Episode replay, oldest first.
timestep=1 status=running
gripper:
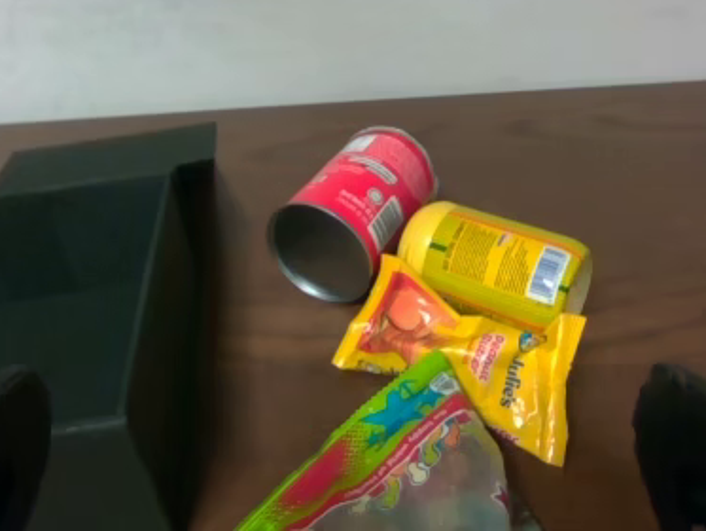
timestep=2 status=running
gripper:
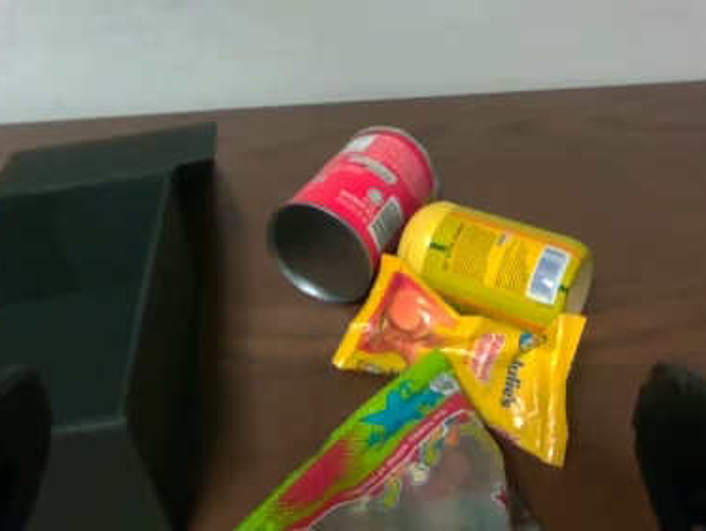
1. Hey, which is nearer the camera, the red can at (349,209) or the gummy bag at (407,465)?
the gummy bag
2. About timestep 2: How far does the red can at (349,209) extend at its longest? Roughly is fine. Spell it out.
five inches
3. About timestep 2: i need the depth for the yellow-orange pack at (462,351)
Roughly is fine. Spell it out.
eleven inches
